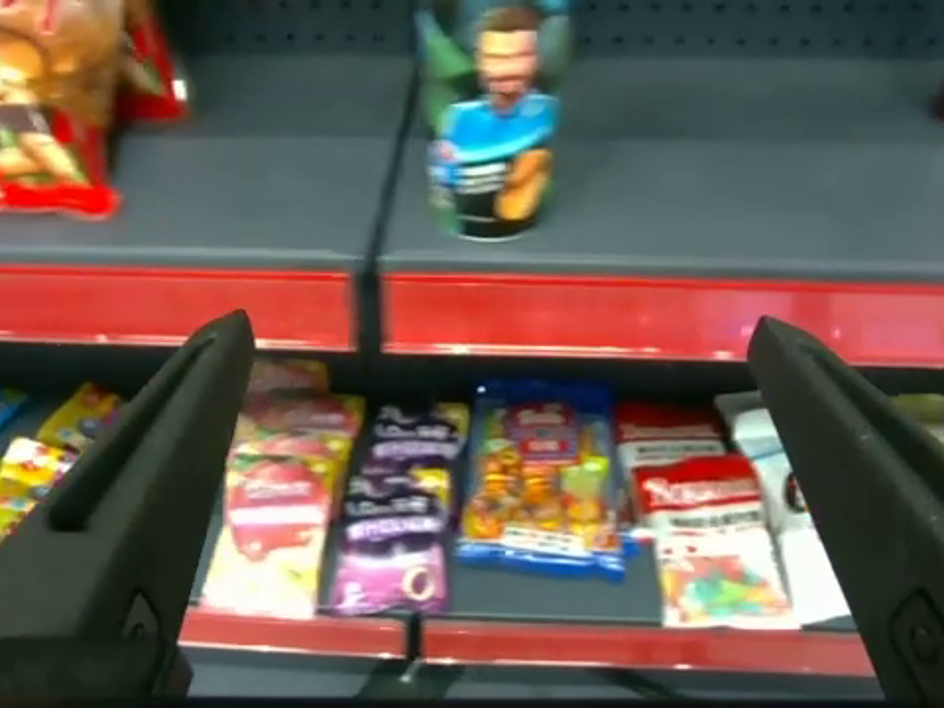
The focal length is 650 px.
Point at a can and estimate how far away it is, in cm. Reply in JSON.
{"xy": [494, 42], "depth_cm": 26.6}
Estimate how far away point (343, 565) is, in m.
0.635
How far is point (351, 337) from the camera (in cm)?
32.4
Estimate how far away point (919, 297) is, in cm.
30.3
